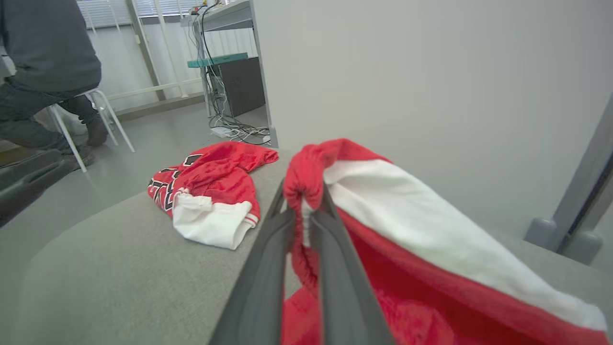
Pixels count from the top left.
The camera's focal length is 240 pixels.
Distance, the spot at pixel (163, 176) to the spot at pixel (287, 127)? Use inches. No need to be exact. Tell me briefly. Around 26 inches, point to point.
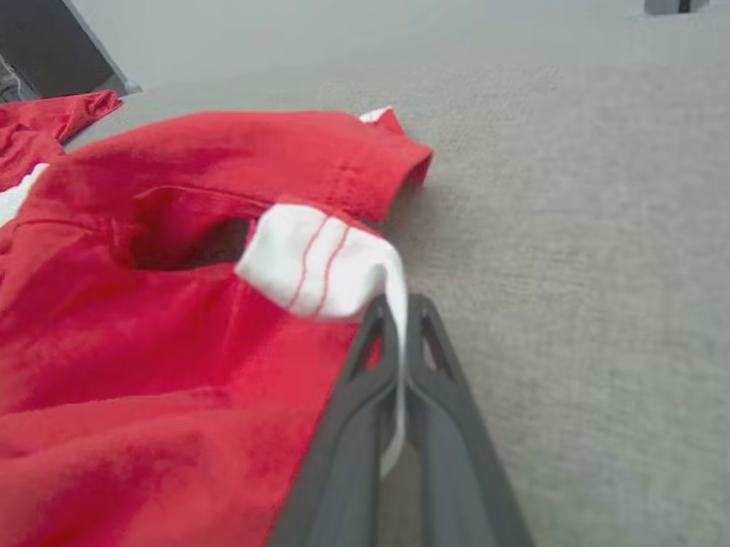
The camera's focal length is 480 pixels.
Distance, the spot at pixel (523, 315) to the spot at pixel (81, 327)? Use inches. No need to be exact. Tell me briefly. Around 5 inches, point to point.
